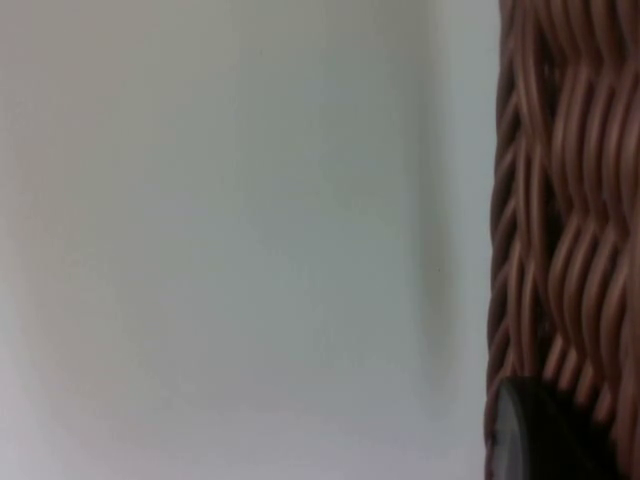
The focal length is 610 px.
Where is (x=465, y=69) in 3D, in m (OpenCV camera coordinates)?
(0.080, -0.103, 0.349)

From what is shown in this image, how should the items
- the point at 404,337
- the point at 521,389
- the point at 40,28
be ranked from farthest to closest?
the point at 404,337 > the point at 40,28 > the point at 521,389

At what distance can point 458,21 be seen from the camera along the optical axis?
1.130ft

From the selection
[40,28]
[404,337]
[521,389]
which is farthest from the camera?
[404,337]

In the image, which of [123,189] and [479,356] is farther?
[479,356]

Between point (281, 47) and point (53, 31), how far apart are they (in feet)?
0.340

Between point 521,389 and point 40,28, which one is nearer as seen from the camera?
point 521,389

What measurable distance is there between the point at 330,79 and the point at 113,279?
147 mm

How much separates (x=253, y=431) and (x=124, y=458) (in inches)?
2.51

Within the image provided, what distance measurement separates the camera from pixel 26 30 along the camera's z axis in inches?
10.45

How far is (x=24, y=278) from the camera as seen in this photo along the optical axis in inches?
10.78

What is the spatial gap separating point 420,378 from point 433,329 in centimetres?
2.9

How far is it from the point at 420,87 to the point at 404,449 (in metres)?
0.205

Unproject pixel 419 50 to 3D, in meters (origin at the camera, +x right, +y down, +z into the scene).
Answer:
(0.052, -0.110, 0.337)

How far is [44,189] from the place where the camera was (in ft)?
0.897

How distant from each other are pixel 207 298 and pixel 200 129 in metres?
0.083

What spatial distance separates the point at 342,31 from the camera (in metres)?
0.318

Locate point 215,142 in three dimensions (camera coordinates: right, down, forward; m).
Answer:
(-0.053, -0.053, 0.299)

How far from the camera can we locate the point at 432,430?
14.23 inches

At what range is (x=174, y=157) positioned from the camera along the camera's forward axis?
0.960 ft

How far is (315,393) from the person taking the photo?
331 millimetres

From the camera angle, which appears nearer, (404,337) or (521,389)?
(521,389)

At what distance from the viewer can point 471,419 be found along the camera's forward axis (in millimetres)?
371
